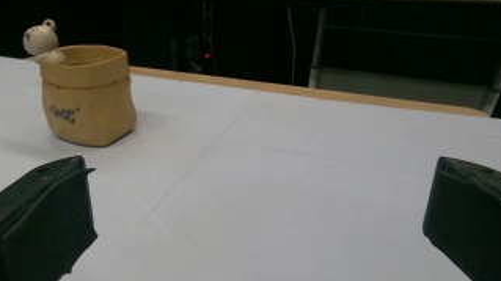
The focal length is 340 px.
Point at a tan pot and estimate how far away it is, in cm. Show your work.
Location: (88, 94)
Edge pixels: (42, 102), (130, 90)
Size in pixels = sqrt((130 - 42)**2 + (102 - 90)**2) = 89 px
Actual size ~ 7.8 cm
Depth = focal length * actual size / size in pixels = 340 * 7.8 / 89 = 29.8 cm
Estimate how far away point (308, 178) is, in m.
0.272
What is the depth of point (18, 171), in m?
0.277
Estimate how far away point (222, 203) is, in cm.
24.3
